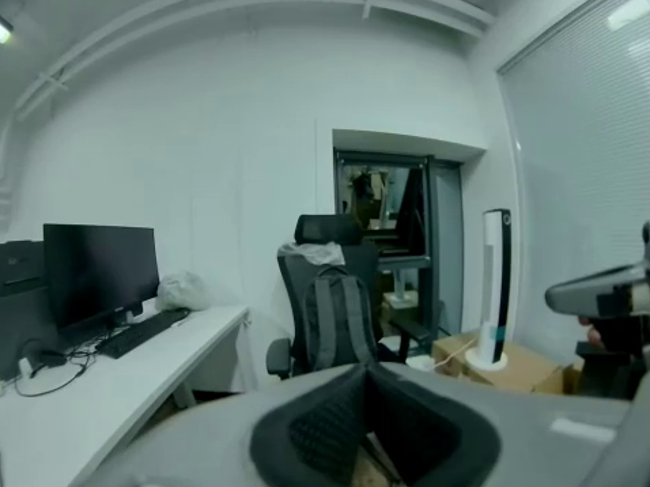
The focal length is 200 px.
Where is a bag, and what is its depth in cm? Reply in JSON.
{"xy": [337, 309], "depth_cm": 84.7}
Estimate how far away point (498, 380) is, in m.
0.91
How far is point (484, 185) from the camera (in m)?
1.56
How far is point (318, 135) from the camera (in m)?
1.23
